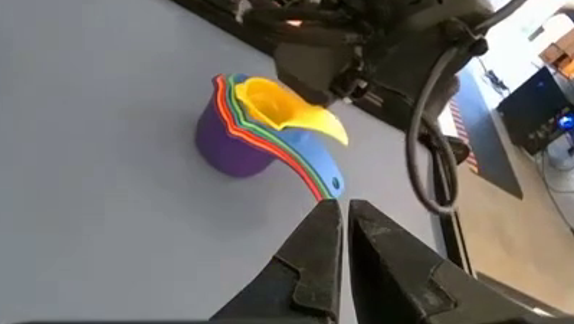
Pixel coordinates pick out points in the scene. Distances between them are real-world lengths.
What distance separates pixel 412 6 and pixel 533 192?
3.130 meters

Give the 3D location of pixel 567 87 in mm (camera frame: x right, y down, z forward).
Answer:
(2031, -542, 3274)

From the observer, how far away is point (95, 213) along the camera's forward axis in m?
0.341

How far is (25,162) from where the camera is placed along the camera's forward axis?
335 millimetres

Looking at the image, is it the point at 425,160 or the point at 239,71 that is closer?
the point at 239,71

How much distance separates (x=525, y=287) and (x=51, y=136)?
2374 mm

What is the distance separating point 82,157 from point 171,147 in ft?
0.254

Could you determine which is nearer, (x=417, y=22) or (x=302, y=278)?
(x=302, y=278)

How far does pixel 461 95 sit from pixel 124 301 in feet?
11.089

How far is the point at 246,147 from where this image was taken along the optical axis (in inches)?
15.95

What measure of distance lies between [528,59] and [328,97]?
15.985ft

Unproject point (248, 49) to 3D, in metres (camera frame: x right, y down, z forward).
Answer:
(-0.047, -0.139, 0.581)

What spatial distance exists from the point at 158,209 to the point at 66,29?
199mm

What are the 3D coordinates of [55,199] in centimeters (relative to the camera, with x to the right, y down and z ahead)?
(-15.9, 2.5, 33.2)

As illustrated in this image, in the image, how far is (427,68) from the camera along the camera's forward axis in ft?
0.917

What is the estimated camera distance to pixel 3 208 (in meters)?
0.309

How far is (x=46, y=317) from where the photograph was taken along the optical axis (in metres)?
0.285

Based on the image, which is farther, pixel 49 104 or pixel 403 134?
pixel 403 134

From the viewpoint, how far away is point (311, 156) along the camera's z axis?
0.404m

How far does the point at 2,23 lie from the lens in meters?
0.398

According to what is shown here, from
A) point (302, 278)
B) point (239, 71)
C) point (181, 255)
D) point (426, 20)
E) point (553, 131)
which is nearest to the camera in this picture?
point (302, 278)

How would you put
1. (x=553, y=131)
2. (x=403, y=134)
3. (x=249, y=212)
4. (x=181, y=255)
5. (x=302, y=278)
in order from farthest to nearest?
1. (x=553, y=131)
2. (x=403, y=134)
3. (x=249, y=212)
4. (x=181, y=255)
5. (x=302, y=278)

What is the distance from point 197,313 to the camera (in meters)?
0.337
